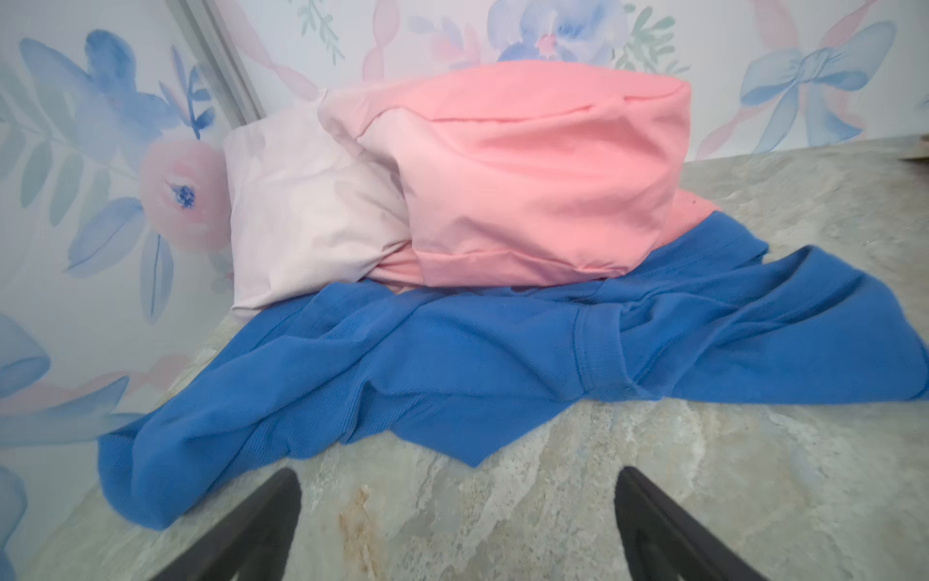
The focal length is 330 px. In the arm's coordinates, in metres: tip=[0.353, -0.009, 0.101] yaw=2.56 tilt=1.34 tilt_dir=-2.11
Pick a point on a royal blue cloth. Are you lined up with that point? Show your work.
Royal blue cloth: pixel (456, 368)
Where the gripper would land if lowered straight down: (488, 572)
Error right in the picture ≈ -0.009 m
Error up in the picture ≈ 0.091 m
Picture right, in the arm's axes = (cos(yaw), sin(yaw)) = (cos(2.56), sin(2.56)) = (-0.836, 0.549)
Picture up, in the arm's axes = (-sin(yaw), cos(yaw)) = (-0.549, -0.836)
Move = error right · picture right + error up · picture up = -0.009 · (-0.836, 0.549) + 0.091 · (-0.549, -0.836) = (-0.042, -0.081) m
Target = tip + move = (0.353, -0.009) + (-0.042, -0.081) = (0.311, -0.090) m
Distance to move = √((-0.042)² + (-0.081)²) = 0.091 m
Lined up (within 0.02 m)? 0.091 ≥ 0.02, so no
